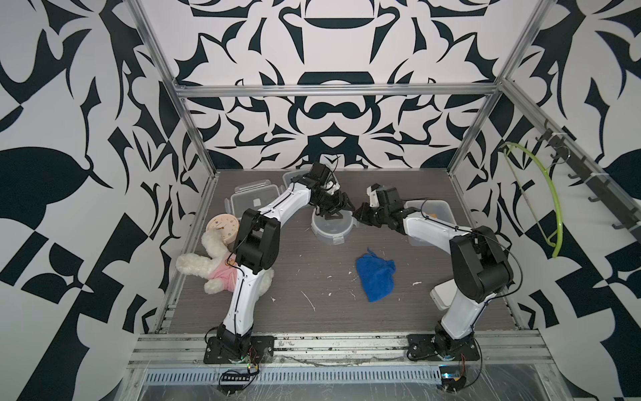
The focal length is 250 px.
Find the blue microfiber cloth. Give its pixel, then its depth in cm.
(377, 273), 85.9 cm
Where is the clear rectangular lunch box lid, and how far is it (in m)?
(242, 193), 1.130 m
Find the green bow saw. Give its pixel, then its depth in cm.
(558, 249), 68.0 cm
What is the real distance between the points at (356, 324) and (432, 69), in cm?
91.8
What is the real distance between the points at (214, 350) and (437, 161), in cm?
118.8
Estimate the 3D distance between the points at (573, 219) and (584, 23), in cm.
51.1
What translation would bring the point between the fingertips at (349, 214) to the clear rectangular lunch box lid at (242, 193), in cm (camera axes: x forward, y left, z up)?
18.9, 45.4, 7.7
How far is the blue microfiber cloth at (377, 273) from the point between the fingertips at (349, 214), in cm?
22.7
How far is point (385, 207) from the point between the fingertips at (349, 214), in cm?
20.7
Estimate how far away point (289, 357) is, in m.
0.738
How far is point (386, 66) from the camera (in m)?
0.898
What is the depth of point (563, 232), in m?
0.673
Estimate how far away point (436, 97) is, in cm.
99.0
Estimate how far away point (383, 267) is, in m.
0.873
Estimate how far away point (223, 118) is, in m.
1.048
